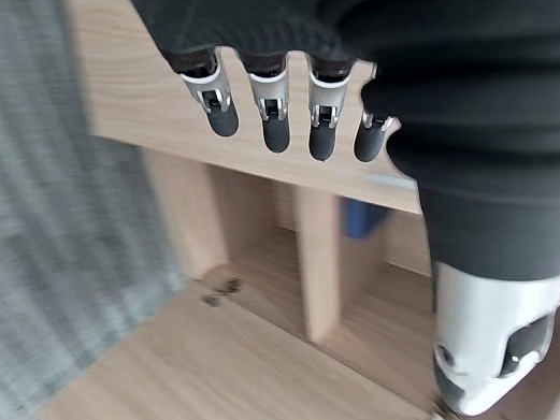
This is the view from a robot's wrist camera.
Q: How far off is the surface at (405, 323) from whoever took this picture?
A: around 0.714 m
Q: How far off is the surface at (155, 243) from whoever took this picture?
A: around 0.857 m
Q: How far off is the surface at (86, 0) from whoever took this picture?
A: around 0.623 m
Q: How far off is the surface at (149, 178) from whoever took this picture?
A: around 0.816 m
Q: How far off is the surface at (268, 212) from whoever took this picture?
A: around 1.043 m
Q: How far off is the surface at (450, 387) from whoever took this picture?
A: around 0.089 m
